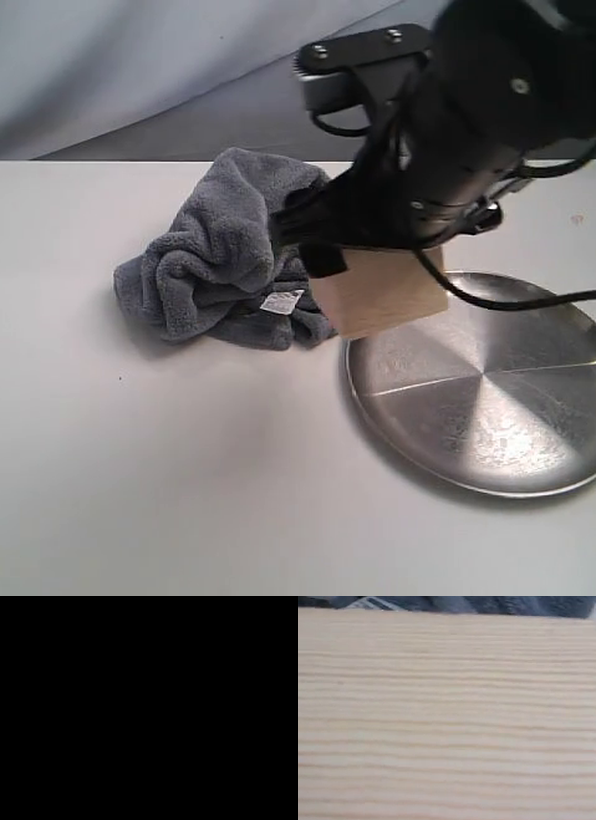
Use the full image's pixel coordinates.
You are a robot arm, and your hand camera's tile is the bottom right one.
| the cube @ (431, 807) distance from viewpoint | 7.8 centimetres |
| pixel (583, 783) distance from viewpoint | 8.4 centimetres |
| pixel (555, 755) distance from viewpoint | 8.6 centimetres |
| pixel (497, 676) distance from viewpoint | 9.6 centimetres |
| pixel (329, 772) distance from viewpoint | 8.2 centimetres |
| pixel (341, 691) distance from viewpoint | 9.2 centimetres |
